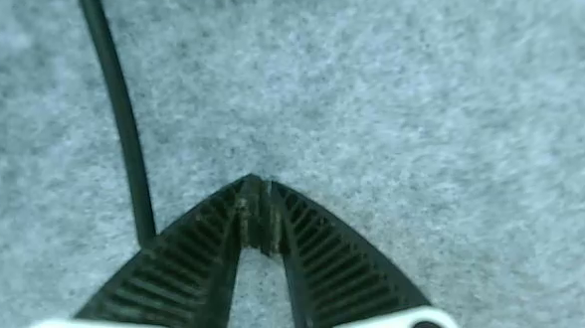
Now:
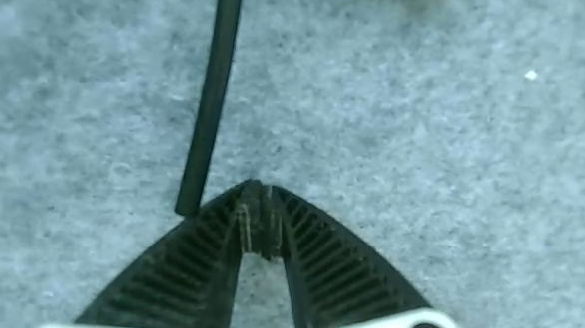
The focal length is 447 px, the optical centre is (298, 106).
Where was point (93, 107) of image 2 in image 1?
[55, 172]
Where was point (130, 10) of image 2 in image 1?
[43, 75]
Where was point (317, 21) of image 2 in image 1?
[208, 18]
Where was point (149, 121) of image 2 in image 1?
[108, 167]
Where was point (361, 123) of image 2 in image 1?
[298, 99]
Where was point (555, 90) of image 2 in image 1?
out of view
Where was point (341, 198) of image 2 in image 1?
[315, 176]
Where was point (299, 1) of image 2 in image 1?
[182, 7]
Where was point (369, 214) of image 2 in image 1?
[350, 182]
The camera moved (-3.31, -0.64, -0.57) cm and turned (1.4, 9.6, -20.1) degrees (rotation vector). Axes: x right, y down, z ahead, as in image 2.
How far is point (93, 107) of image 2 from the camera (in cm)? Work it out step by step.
In image 1: (55, 172)
Lens distortion: small
Corrected for the turn = (55, 172) rotated by (-1.4, -9.6, 20.1) degrees = (-63, 79)
Shift in x = -63 − 93 = -156 px
Pixels from centre = -63 − 298 = -361 px
Depth = (focal length × move right − pixels from centre × move ahead) ÷ shift = (447 × (-3.31) − (-361) × (-0.57)) ÷ (-156) = (-1479.57 − 205.77) ÷ (-156) = -1685.34 ÷ (-156) = 10.8 cm
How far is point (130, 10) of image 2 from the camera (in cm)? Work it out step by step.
In image 1: (43, 75)
Lens distortion: small
Corrected for the turn = (43, 75) rotated by (-1.4, -9.6, 20.1) degrees = (-36, -27)
Shift in x = -36 − 130 = -166 px
Pixels from centre = -36 − 298 = -334 px
Depth = (focal length × move right − pixels from centre × move ahead) ÷ shift = (447 × (-3.31) − (-334) × (-0.57)) ÷ (-166) = (-1479.57 − 190.38) ÷ (-166) = -1669.95 ÷ (-166) = 10.1 cm
